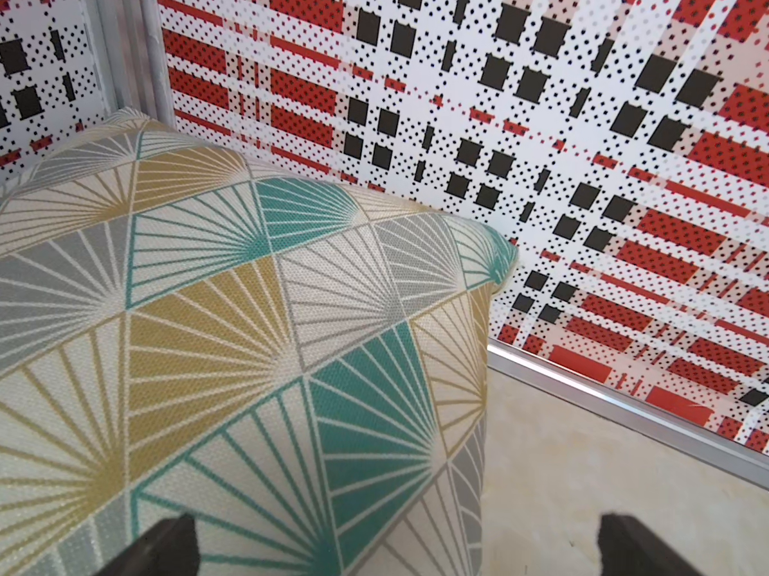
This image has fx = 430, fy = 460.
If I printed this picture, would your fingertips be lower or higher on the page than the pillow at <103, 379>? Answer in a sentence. In the picture, the fingertips appear lower than the pillow at <103, 379>.
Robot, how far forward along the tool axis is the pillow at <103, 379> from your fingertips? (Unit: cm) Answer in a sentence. Along the tool axis, the pillow at <103, 379> sits beyond the tool tip by 8 cm.
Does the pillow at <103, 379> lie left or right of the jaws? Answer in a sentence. In this image, the pillow at <103, 379> sits on the gripper's left.
